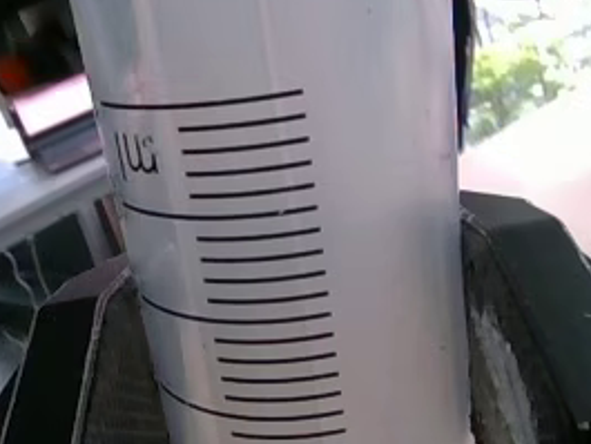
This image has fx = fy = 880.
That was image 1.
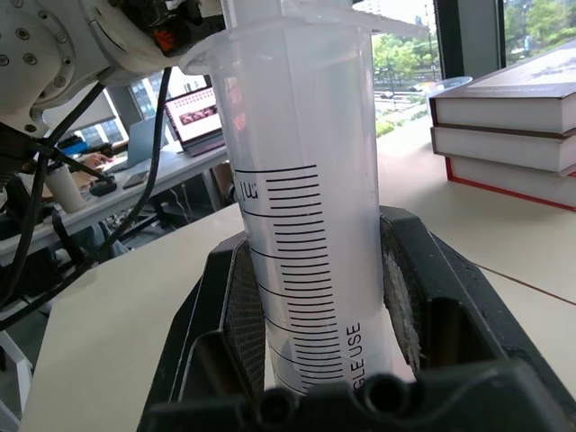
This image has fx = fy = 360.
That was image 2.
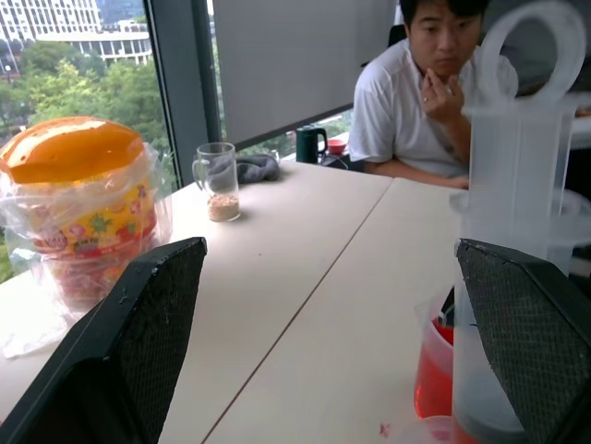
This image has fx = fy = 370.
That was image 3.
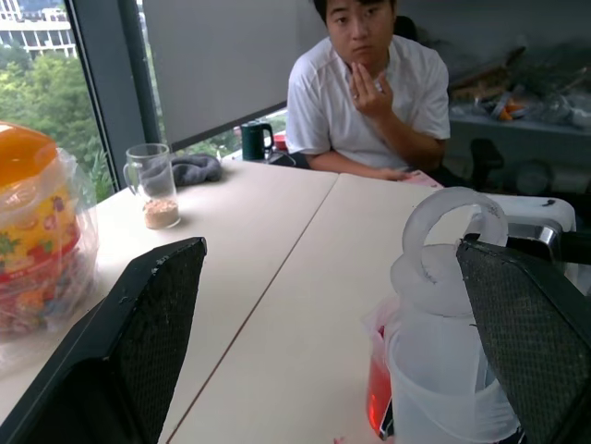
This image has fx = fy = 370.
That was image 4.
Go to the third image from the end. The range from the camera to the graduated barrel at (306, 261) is 3.0 in.
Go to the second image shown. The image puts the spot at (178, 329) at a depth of 2.5 in.
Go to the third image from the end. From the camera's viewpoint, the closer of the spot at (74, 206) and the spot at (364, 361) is the spot at (364, 361).
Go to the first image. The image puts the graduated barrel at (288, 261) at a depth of 2.9 in.
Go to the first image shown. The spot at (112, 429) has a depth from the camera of 2.8 in.
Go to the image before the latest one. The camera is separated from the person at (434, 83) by 34.5 in.
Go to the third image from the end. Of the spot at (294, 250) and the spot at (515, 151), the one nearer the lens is the spot at (294, 250).
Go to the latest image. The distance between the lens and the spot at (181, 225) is 23.3 in.
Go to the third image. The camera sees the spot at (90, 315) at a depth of 2.5 in.
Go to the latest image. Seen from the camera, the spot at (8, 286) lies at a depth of 14.3 in.
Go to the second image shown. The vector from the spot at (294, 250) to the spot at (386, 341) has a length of 1.6 in.
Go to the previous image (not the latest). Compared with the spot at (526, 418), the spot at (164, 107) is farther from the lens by 43.5 in.
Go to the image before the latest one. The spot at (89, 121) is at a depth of 16.8 in.
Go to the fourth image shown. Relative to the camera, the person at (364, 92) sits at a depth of 35.0 in.
